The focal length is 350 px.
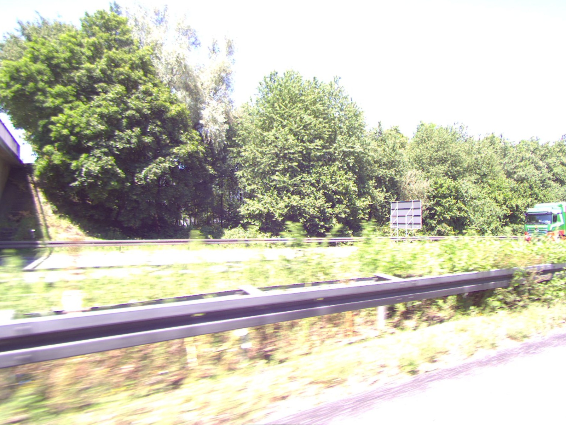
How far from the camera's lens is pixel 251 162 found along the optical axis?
35.5 metres

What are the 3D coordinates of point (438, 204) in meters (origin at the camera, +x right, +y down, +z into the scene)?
(18.57, -0.91, 41.67)

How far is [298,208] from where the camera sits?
31.6m

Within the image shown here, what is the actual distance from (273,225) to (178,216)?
30.4 feet

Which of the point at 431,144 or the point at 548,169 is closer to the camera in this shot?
the point at 431,144

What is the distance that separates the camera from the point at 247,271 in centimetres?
453

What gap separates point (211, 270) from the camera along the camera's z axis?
154 inches

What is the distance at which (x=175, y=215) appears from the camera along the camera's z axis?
98.1ft

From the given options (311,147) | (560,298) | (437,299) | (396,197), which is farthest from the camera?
(396,197)

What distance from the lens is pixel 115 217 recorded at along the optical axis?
29305 mm

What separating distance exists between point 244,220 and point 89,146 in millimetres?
13741

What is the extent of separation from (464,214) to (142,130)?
38815 millimetres

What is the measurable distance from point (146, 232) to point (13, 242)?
11270mm

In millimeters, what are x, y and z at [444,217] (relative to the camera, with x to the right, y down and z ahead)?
(19613, 552, 42484)

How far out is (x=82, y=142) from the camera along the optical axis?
24818mm

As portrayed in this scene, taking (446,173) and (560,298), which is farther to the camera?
(446,173)

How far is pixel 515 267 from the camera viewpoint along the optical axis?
573cm

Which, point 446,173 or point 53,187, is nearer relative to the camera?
point 53,187

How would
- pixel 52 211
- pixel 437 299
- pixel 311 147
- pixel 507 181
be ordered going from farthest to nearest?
pixel 507 181
pixel 311 147
pixel 52 211
pixel 437 299

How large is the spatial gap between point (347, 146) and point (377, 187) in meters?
5.54

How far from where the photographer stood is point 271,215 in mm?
32064

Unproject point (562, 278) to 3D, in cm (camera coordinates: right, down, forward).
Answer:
(540, 123, 675)

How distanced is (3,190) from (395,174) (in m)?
37.0
